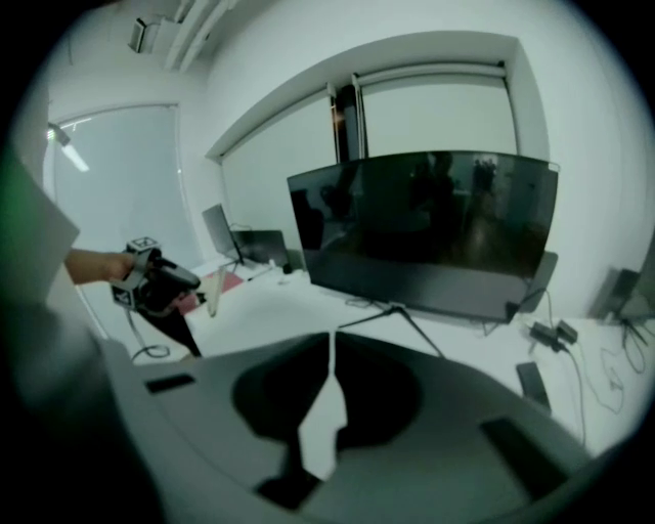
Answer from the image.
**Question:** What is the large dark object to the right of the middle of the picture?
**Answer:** A large flat screen on a stand

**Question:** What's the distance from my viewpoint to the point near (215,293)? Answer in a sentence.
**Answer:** The camera depth at the point near (215,293) is 26.4 centimeters.

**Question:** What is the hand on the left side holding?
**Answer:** The hand is holding a black device with patterned square markers on it.

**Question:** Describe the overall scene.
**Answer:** This is a wide-angle view of a white room with a long white table against the wall, holding screens, cables and small electronics. Window recesses with pale blinds are set into the wall behind it. A person's hand reaches in from the left, and part of a gripper fills the bottom of the view.

